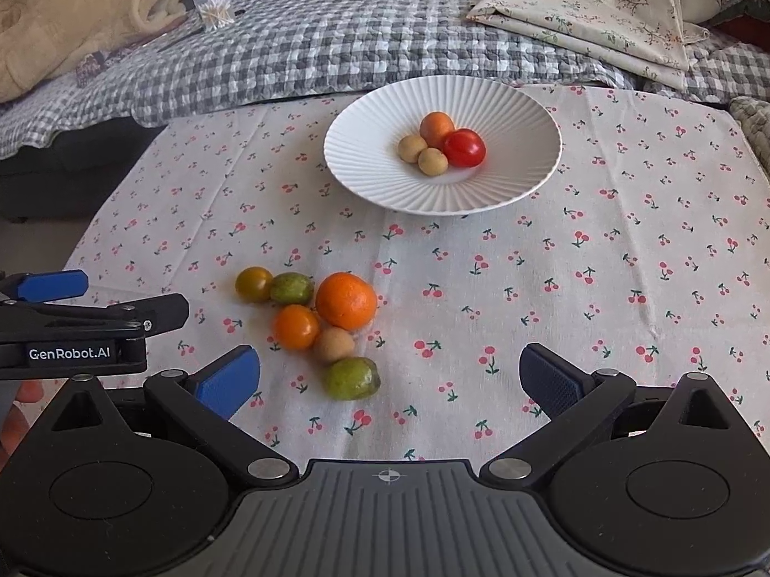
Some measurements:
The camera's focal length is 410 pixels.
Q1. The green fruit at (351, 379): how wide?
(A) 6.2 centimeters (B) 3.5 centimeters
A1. B

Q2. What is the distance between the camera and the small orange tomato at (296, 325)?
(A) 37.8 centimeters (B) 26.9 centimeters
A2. B

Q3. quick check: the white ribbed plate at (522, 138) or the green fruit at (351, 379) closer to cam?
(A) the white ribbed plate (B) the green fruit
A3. B

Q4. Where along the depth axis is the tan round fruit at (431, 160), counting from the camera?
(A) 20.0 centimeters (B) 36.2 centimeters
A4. B

